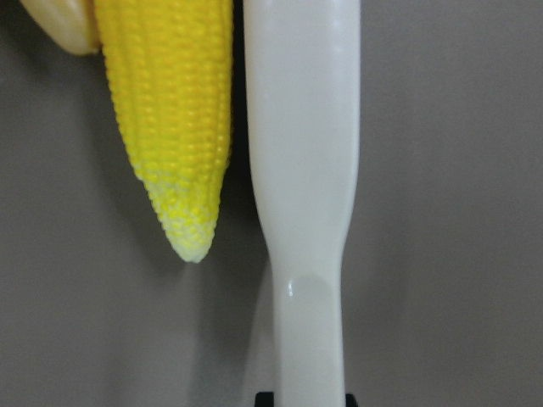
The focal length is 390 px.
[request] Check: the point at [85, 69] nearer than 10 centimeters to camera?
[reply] no
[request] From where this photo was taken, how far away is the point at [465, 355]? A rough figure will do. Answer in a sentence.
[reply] The photo places the point at [465, 355] at a depth of 21 centimeters.
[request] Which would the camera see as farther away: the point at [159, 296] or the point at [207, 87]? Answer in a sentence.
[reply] For the point at [159, 296] versus the point at [207, 87], the deeper object is the point at [159, 296].
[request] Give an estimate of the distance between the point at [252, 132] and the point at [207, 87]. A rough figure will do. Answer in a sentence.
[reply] The real-world distance between the point at [252, 132] and the point at [207, 87] is approximately 3 centimeters.
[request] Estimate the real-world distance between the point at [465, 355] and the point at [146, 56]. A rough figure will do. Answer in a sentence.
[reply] The segment joining the point at [465, 355] and the point at [146, 56] has a length of 21 centimeters.
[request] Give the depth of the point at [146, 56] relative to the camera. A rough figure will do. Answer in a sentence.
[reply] Looking through the camera, the point at [146, 56] is about 13 centimeters away.
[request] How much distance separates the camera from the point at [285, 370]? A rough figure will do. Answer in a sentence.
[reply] The depth at the point at [285, 370] is 12 centimeters.
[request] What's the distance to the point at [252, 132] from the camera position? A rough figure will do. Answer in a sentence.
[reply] Seen from the camera, the point at [252, 132] lies at a depth of 12 centimeters.
